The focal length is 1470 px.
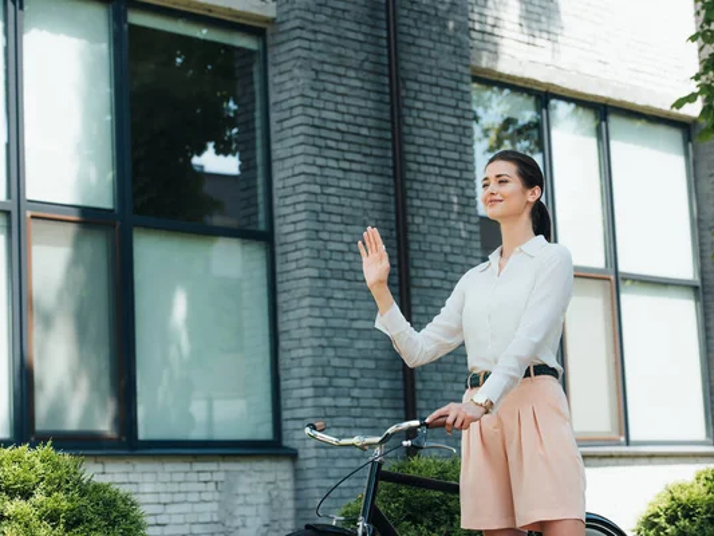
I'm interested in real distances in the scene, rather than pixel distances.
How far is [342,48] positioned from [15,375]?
12.2 ft

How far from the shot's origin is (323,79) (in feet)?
36.2

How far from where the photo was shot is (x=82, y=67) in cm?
997

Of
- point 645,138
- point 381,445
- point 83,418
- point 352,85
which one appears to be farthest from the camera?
point 645,138

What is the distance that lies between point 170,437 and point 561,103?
5.58 m

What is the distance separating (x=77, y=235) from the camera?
31.9 ft

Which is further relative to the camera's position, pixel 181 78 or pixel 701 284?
pixel 701 284

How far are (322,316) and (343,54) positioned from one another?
6.80 feet

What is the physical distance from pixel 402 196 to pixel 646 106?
4.00 m

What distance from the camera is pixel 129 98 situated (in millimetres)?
10136

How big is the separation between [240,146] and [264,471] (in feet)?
7.88

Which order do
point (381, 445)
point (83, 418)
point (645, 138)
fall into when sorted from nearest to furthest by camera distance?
1. point (381, 445)
2. point (83, 418)
3. point (645, 138)

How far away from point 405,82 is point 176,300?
2792 mm

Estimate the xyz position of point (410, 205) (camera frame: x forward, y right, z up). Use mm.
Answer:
(11543, 422, 490)

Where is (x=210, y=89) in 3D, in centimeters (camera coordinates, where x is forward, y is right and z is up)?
(1078, -107, 131)

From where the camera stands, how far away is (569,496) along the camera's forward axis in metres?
5.12

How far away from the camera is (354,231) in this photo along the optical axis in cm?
1099

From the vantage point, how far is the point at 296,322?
34.9 feet

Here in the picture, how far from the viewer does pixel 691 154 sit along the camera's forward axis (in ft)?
49.1

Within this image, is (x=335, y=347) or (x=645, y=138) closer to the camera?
(x=335, y=347)

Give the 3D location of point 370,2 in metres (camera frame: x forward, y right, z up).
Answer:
(11.52, 0.11, 2.09)

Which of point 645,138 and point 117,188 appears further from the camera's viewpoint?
point 645,138

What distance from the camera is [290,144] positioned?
35.6 feet
